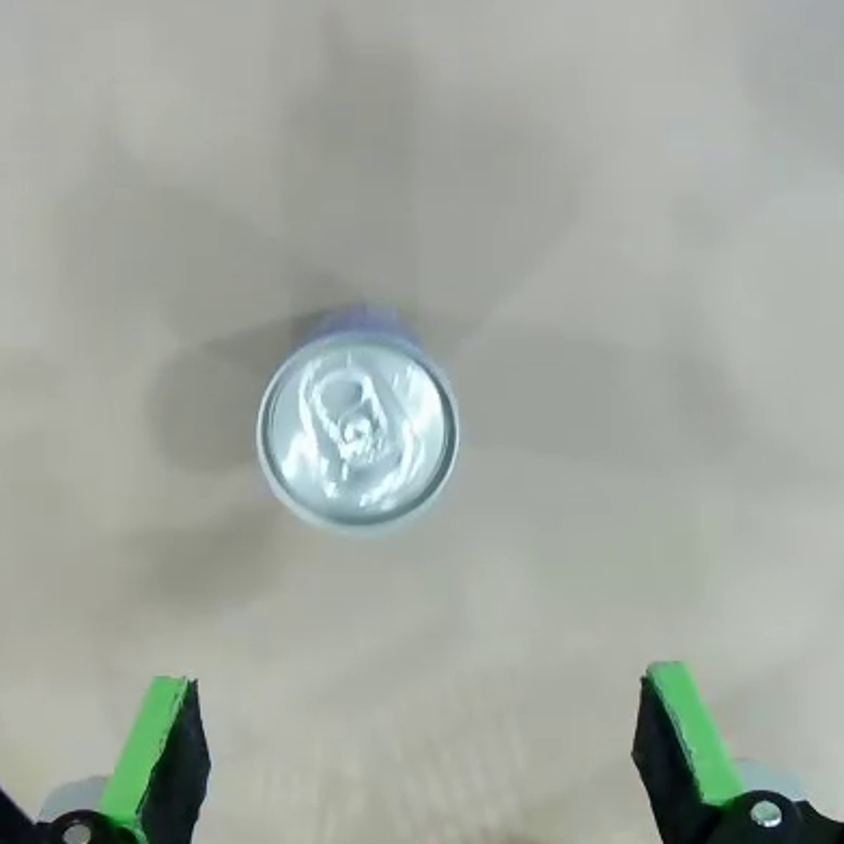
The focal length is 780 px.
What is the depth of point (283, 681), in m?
0.357
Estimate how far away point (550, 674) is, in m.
0.368
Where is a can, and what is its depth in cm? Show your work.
Pixel: (360, 408)
Endpoints: (278, 493), (434, 364)
Apparent span = sqrt((434 - 278)**2 + (493 - 364)**2) = 202 px
Physical span ~ 5.2 cm
Depth = focal length * physical span / apparent span = 780 * 5.2 / 202 = 20.1 cm
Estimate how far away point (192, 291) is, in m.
0.306
